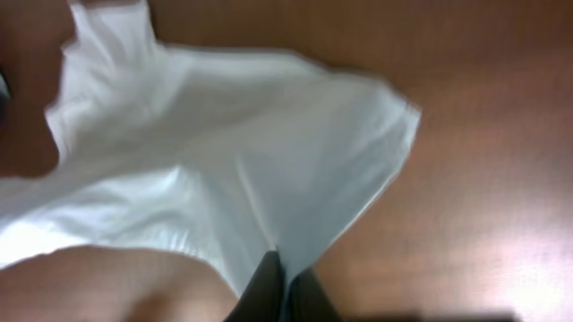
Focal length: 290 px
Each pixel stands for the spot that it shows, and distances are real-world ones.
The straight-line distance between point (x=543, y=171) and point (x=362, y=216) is 8.8 inches.
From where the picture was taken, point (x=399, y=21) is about 15.2 inches away.
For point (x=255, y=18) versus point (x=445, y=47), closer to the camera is point (x=445, y=47).
